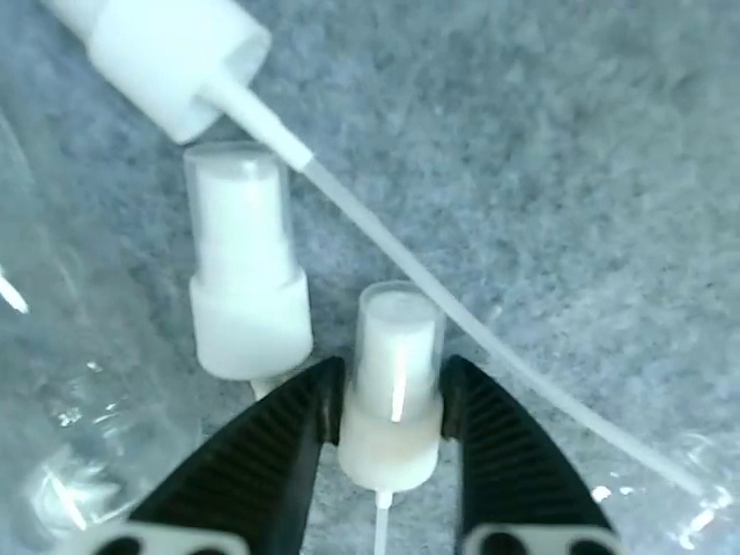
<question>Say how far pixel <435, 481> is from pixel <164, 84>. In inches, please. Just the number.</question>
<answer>4</answer>
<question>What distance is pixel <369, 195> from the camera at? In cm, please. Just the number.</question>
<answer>10</answer>
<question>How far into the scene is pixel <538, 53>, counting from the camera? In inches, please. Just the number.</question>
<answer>4</answer>
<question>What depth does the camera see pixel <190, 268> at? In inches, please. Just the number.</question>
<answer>4</answer>
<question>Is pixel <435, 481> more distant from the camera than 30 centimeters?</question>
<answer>no</answer>
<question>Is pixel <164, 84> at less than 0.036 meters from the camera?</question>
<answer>no</answer>
